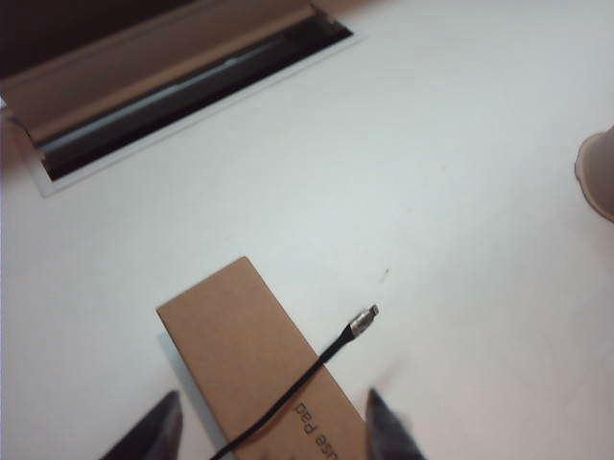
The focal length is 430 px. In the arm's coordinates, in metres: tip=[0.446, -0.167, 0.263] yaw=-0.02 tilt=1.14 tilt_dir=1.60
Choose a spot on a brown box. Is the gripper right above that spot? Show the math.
Brown box: pixel (244, 352)
Where the gripper would land: below the image
Gap right in the image ≈ -0.047 m
Gap up in the image ≈ 0.068 m
Image right, in the arm's axes = (cos(yaw), sin(yaw)) = (cos(-0.02), sin(-0.02)) = (1.000, -0.020)
Image up, in the arm's axes = (-sin(yaw), cos(yaw)) = (0.020, 1.000)
Move = gap right × image right + gap up × image up = -0.047 × (1.000, -0.020) + 0.068 × (0.020, 1.000) = (-0.046, 0.069) m
Goal = tip + move = (0.446, -0.167) + (-0.046, 0.069) = (0.400, -0.098) m
Length of the move = √((-0.046)² + 0.069²) = 0.083 m
Lined up (within 0.02 m)? 0.083 ≥ 0.02, so no
